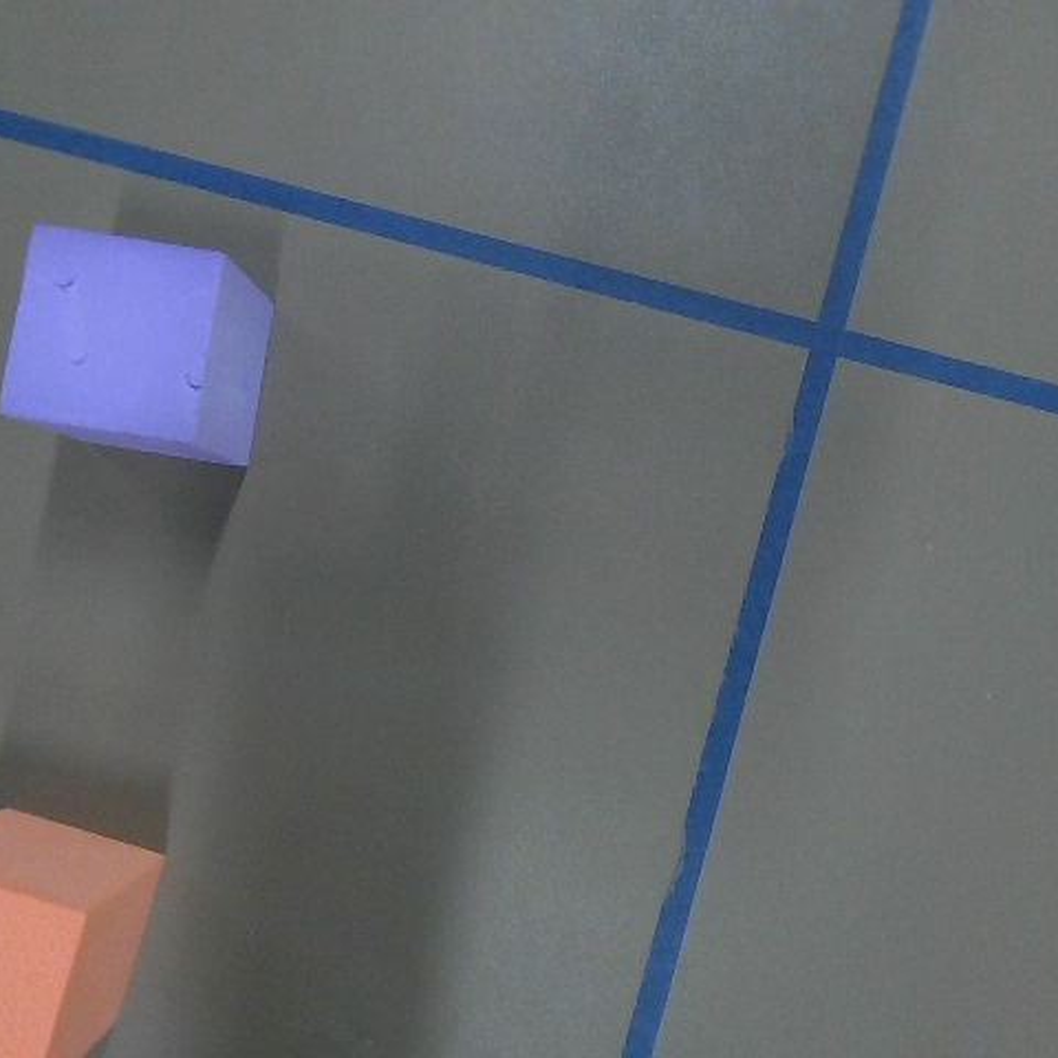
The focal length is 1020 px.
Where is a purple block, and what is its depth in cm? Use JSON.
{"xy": [142, 336], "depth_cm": 30.9}
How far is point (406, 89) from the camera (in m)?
0.373
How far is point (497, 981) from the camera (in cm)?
35.6
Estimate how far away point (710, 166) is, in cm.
36.9
